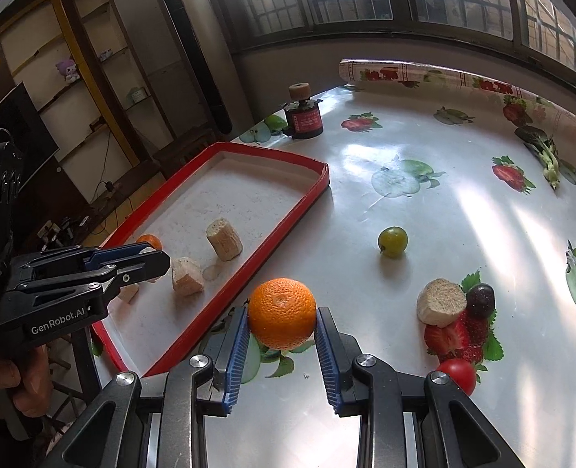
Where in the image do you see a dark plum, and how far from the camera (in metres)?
[481,300], 0.141 metres

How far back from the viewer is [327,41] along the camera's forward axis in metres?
1.190

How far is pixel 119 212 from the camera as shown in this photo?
1.452 meters

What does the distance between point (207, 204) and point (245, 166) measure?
86 mm

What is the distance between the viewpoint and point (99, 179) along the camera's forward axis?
1598mm

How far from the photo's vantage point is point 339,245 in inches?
9.29

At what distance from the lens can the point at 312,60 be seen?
1.369 metres

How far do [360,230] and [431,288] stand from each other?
0.327 ft

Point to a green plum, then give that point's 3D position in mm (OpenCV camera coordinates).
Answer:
(392, 241), at (89, 6, 200)

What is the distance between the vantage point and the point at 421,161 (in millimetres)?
297

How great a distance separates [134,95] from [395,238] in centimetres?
208.6

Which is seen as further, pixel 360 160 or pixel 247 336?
pixel 360 160

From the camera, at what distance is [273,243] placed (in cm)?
23.5

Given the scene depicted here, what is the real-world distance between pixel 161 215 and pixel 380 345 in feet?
1.058

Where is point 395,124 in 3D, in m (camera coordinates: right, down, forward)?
(0.187, -0.194, 0.381)

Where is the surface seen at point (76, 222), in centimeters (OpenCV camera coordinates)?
(-166.0, -12.0, 145.3)

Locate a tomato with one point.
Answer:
(456, 376)

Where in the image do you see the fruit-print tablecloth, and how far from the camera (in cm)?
(417, 220), 23.2 cm

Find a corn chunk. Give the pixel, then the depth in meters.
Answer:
(441, 303), 0.146 meters

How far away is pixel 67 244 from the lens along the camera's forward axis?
1.279 m

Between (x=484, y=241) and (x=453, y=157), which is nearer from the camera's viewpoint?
(x=484, y=241)

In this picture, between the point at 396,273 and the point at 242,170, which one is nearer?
the point at 396,273
